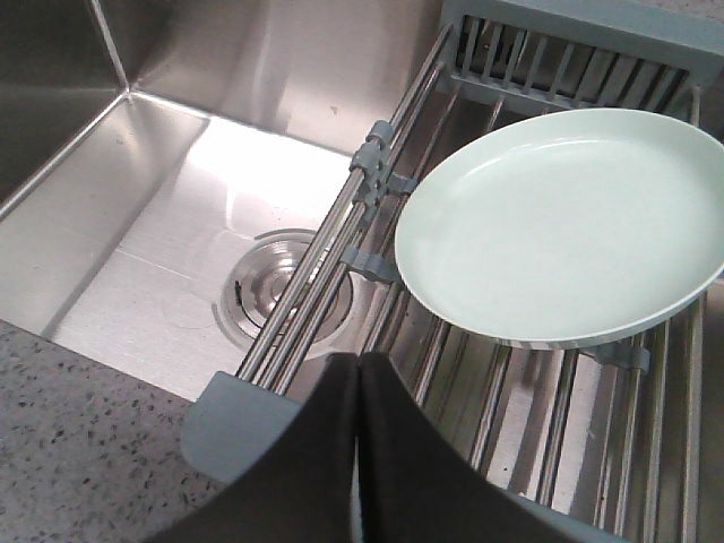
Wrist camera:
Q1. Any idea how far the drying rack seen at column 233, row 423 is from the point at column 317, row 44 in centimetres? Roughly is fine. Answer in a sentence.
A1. As the crow flies, the drying rack seen at column 233, row 423 to the point at column 317, row 44 is 38 centimeters.

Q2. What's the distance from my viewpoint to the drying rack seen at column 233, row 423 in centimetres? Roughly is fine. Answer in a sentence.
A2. The estimated depth of the drying rack seen at column 233, row 423 from the camera is 20 centimeters.

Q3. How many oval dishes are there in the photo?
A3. There is one oval dish.

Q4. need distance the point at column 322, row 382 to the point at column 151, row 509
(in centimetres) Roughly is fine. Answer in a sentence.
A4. The point at column 322, row 382 and the point at column 151, row 509 are 12 centimeters apart.

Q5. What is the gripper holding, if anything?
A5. The gripper isn't holding anything.

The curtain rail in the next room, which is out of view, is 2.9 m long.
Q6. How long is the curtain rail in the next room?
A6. The curtain rail in the next room is 2.9 m long.

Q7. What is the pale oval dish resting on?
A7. The pale oval dish is resting on a metal rack with grey ends that lies over the sink.

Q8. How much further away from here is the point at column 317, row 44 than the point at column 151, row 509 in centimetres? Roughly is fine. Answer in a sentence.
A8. Depth-wise, the point at column 317, row 44 exceeds the point at column 151, row 509 by 31 centimeters.

